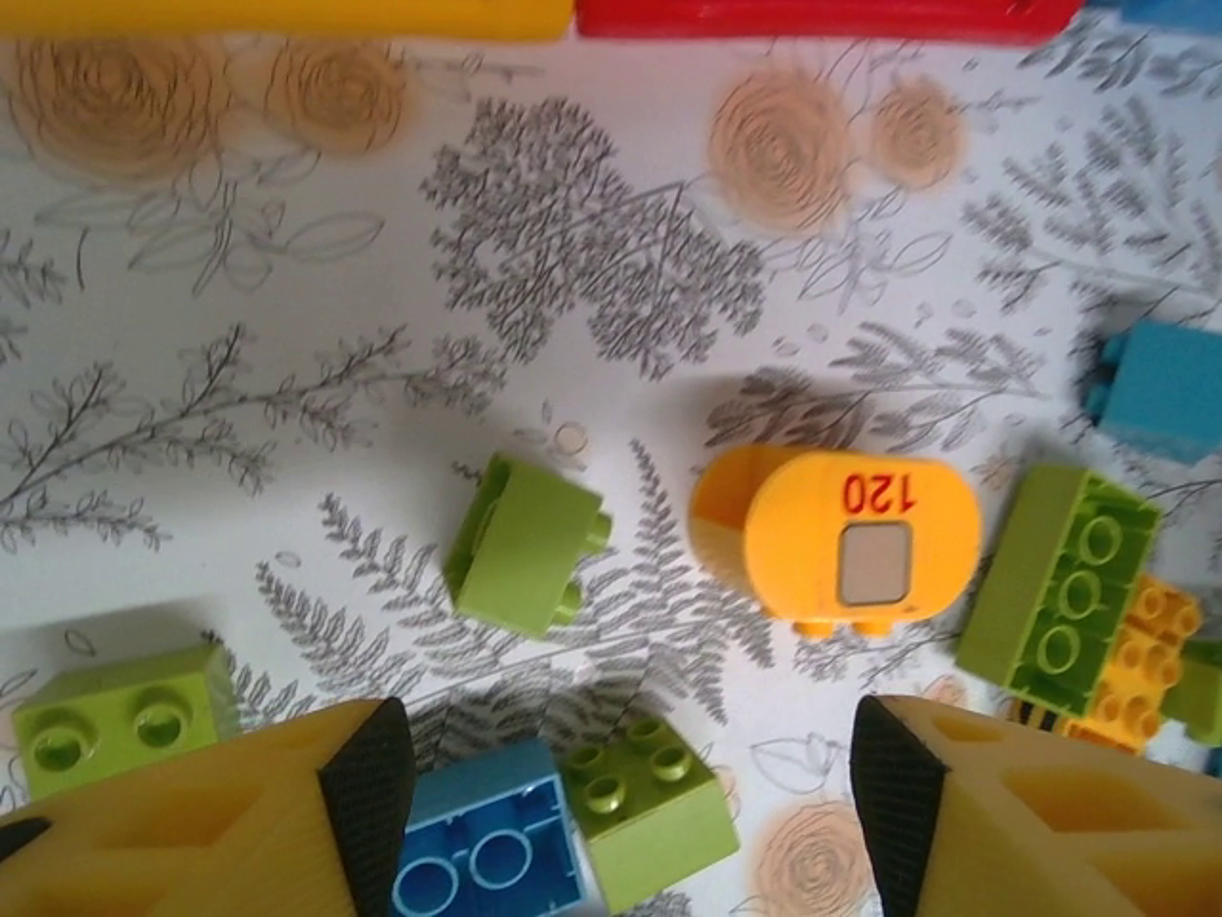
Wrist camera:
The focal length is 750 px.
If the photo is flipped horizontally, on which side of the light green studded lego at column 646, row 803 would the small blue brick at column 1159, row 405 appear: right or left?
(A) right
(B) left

B

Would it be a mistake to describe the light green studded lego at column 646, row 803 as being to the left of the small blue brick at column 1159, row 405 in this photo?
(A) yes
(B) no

B

